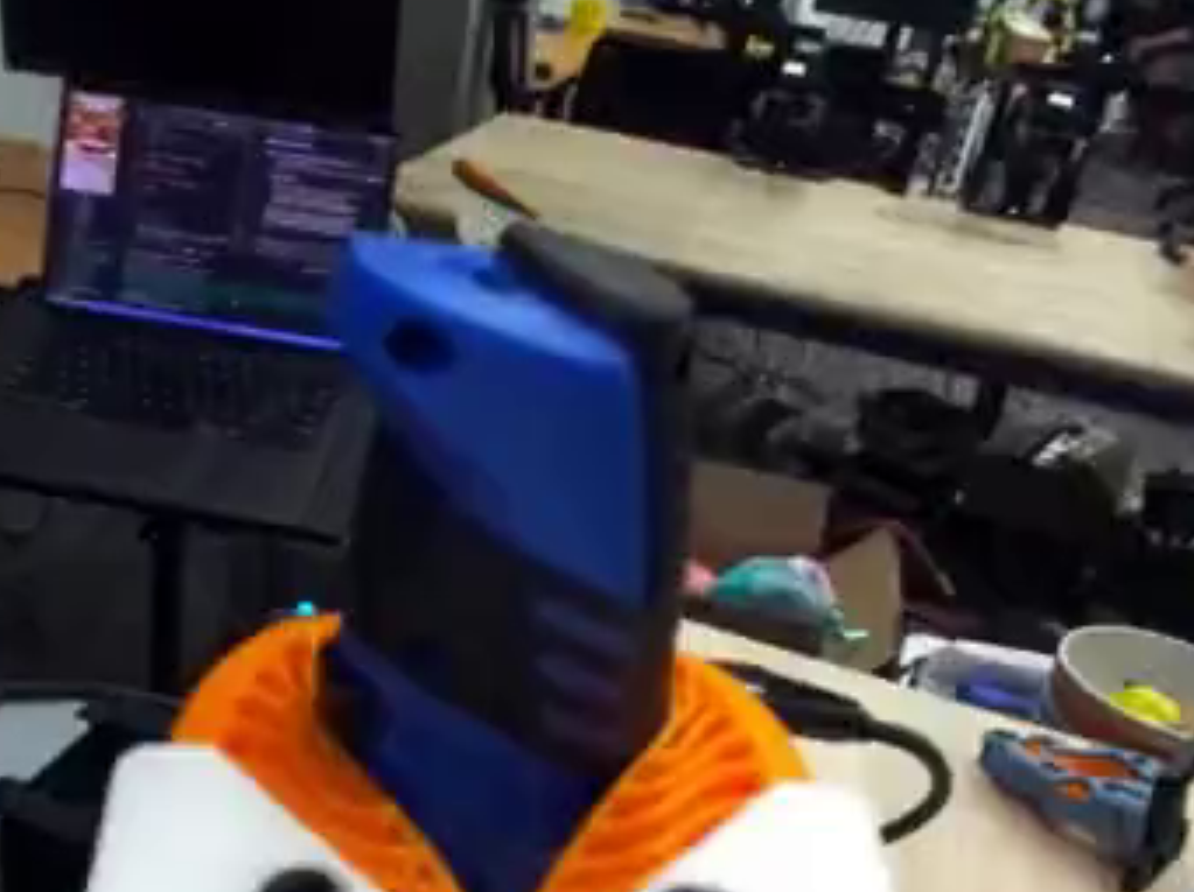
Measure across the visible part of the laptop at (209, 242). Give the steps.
Physical span ~ 28.4 cm
Opposite edges: (173, 430), (234, 114)
Apparent span = sqrt((234 - 173)**2 + (430 - 114)**2) = 322 px
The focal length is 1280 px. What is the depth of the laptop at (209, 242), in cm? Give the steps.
Distance = focal length * physical span / apparent span = 1280 * 28.4 / 322 = 112.9 cm
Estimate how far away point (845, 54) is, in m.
4.259
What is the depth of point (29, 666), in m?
2.129
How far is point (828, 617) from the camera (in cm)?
98.6
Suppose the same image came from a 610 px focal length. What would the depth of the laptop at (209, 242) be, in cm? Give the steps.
Distance = focal length * physical span / apparent span = 610 * 28.4 / 322 = 53.8 cm
